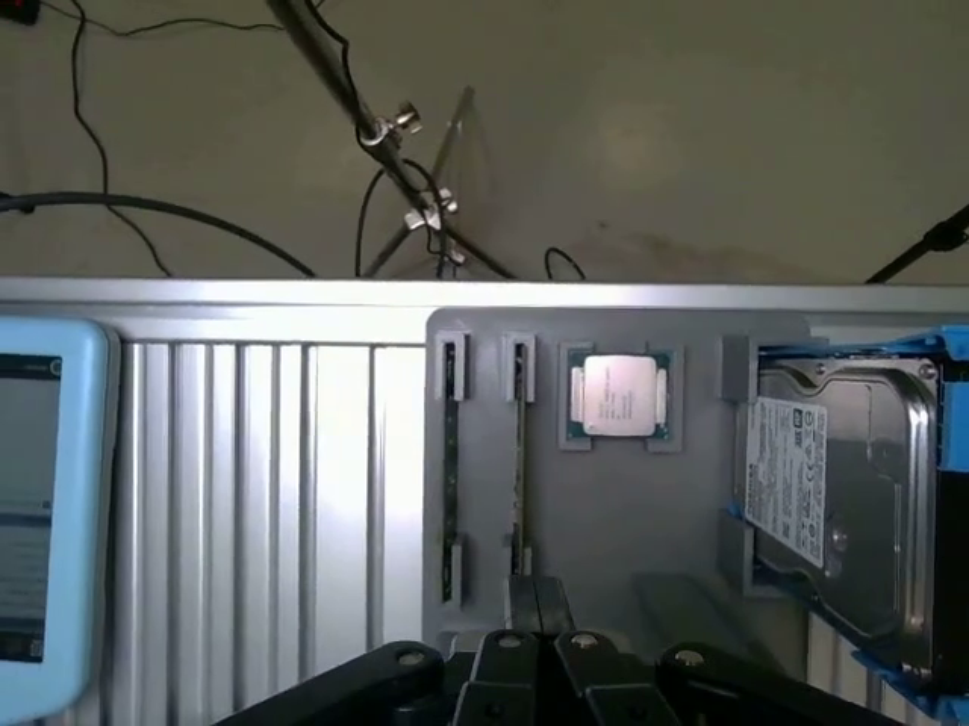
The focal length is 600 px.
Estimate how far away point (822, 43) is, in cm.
116.1
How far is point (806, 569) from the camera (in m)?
0.24
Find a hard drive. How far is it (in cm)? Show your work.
Position in the image: (856, 498)
Edges: (856, 347), (856, 645)
Span in pixels = 645 - 347 = 298 px
Physical span ≈ 10.5 cm
Depth = focal length · physical span / span in pixels = 600 · 10.5 / 298 = 21.1 cm
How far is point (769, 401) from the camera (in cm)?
27.3
